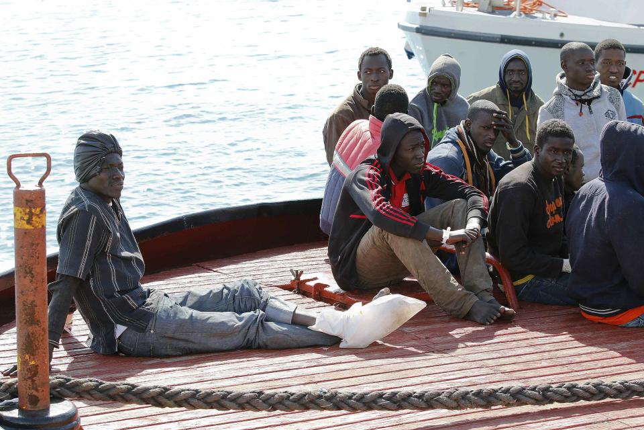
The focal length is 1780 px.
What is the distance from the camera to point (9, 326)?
32.0ft

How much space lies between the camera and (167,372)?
26.6 feet

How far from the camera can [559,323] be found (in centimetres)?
954

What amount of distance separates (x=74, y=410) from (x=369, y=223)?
15.3 ft

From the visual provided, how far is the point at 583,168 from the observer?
39.5 ft

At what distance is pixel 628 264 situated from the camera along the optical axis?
879 cm

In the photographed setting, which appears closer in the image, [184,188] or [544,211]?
[544,211]

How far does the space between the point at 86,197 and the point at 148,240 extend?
3.74m

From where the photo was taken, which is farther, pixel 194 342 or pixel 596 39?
pixel 596 39

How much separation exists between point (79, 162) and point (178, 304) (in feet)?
3.60

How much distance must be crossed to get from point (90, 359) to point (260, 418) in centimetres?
158

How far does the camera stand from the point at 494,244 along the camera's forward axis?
10.6 metres

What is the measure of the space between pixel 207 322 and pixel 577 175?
3174 mm

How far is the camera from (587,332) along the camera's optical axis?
923 cm

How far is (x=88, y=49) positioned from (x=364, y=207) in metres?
40.0

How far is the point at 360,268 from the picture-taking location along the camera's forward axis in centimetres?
1023

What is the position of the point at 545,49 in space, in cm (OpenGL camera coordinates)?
(313, 231, -2491)

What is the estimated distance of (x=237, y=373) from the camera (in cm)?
811

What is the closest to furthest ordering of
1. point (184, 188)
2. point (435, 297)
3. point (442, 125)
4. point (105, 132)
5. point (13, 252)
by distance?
point (105, 132) < point (435, 297) < point (442, 125) < point (13, 252) < point (184, 188)

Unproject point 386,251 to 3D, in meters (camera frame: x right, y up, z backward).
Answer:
(0.36, -0.20, -9.87)

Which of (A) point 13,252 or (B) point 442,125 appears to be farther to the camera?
(A) point 13,252

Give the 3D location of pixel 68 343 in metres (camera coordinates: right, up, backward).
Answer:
(-1.28, -0.65, -8.96)

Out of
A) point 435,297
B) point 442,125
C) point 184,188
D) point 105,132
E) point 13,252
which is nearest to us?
point 105,132
